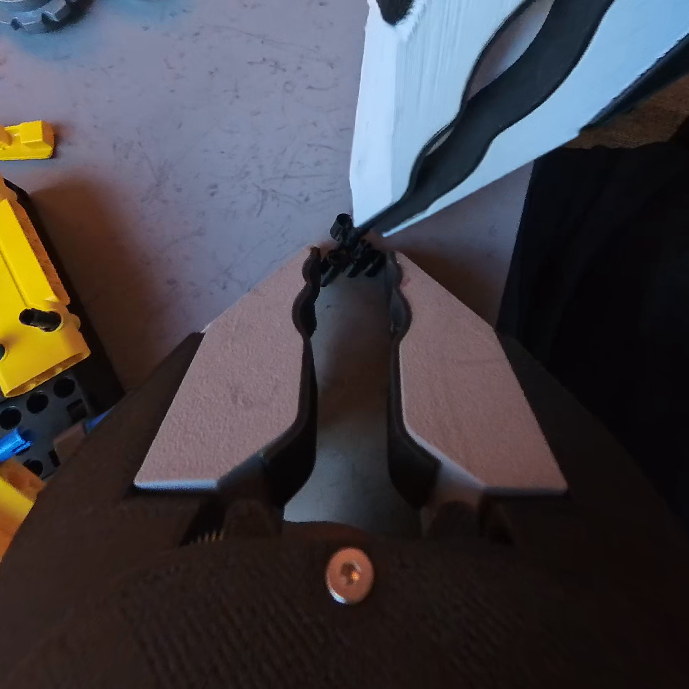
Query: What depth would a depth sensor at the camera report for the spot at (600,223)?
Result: About 21.5 cm.
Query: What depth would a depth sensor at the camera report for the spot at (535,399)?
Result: About 7.9 cm.
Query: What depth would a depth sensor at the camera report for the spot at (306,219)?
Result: About 15.4 cm.
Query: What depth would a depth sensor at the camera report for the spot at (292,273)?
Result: About 11.5 cm.
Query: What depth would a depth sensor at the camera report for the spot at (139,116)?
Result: About 15.8 cm.
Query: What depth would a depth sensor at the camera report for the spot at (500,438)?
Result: About 7.3 cm.
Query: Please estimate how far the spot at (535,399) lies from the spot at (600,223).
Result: About 19.0 cm.
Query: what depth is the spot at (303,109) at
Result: About 15.8 cm.
